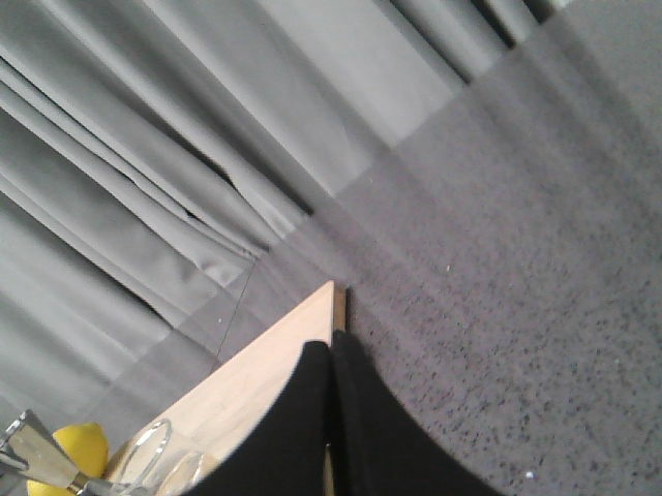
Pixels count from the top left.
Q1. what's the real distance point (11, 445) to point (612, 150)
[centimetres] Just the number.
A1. 46

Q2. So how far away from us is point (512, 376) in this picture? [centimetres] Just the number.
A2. 24

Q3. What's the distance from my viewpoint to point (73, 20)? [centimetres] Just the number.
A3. 67

